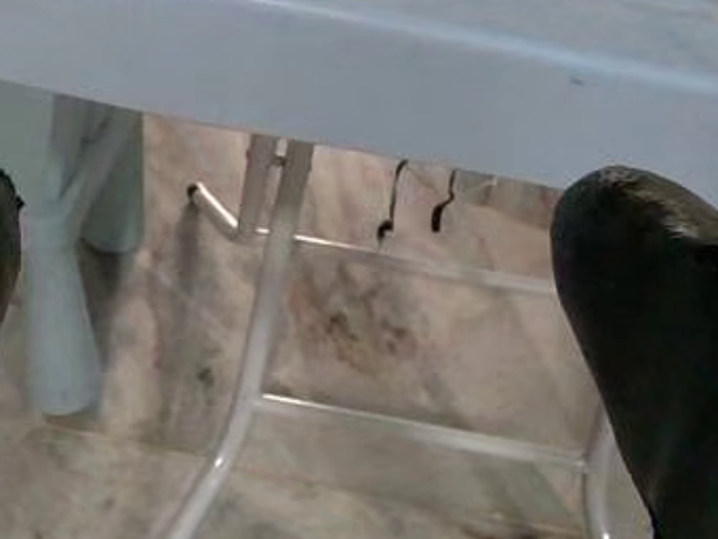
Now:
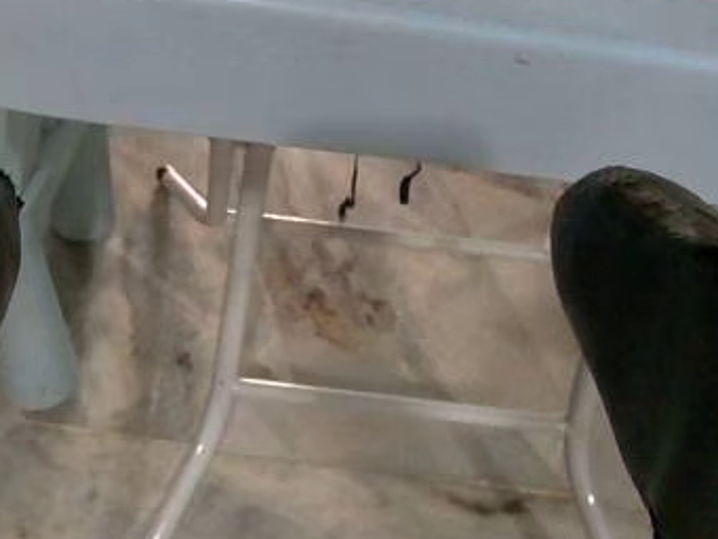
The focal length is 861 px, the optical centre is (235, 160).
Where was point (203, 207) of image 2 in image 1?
[233, 225]
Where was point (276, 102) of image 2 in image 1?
[350, 107]
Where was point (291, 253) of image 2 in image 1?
[316, 277]
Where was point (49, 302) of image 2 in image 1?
[77, 309]
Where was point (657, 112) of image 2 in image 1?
[704, 135]
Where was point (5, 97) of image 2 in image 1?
[99, 90]
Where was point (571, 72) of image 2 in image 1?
[626, 94]
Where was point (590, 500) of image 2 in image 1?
[605, 538]
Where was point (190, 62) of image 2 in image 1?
[273, 65]
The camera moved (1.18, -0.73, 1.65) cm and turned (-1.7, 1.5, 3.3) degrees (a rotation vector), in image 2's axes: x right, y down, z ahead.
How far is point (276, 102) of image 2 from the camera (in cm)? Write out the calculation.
Same point in image 1: (350, 107)
Lens distortion: small
Without the rotation = (350, 107) rotated by (1.7, -1.5, -3.3) degrees = (323, 76)
Disparity in x = 323 - 276 = 47 px
Pixels from centre = 323 - 235 = 88 px
Depth = (focal length * move right - pixels from centre * move ahead) / disparity = (861 * 1.18 - 88 * 1.65) / 47 = (1015.98 - 145.2) / 47 = 870.78 / 47 = 18.5 cm
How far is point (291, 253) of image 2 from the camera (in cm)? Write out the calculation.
Same point in image 1: (316, 277)
Lens distortion: small
Without the rotation = (316, 277) rotated by (1.7, -1.5, -3.3) degrees = (299, 247)
Disparity in x = 299 - 291 = 8 px, too small to triangulate
Depth by eye ≈ 112.8 cm
